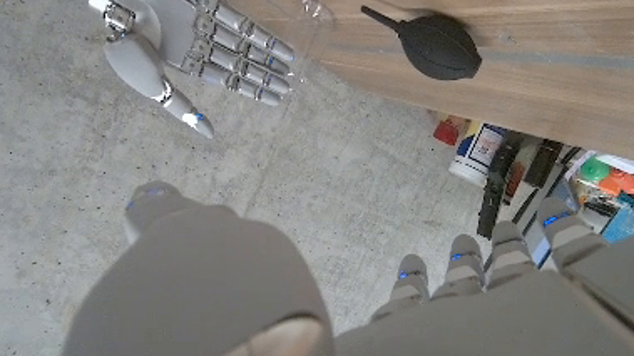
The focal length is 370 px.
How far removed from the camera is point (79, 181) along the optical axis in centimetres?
80.5

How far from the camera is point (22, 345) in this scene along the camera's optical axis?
0.835 meters

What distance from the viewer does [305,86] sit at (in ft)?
3.239

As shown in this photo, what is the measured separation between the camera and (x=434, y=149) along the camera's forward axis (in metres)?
1.267

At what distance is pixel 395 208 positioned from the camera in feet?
4.148

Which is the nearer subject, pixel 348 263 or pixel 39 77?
pixel 39 77

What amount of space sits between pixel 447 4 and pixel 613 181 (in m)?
0.945

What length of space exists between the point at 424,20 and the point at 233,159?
2.158 feet

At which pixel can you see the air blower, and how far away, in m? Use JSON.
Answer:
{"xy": [435, 45], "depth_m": 0.371}

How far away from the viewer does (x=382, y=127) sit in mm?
1141

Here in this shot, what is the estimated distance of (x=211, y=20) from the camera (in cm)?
41.2

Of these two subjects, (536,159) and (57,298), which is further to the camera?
(57,298)

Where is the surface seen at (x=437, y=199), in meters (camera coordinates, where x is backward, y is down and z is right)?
(-1.348, 0.077, 0.449)

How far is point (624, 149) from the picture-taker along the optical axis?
46.2 centimetres

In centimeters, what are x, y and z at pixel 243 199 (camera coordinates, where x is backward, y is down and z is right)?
(-99.2, 5.6, -19.2)

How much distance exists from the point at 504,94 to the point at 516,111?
0.049m

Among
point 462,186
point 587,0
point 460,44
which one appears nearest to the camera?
point 587,0

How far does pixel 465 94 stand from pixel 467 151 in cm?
49.9
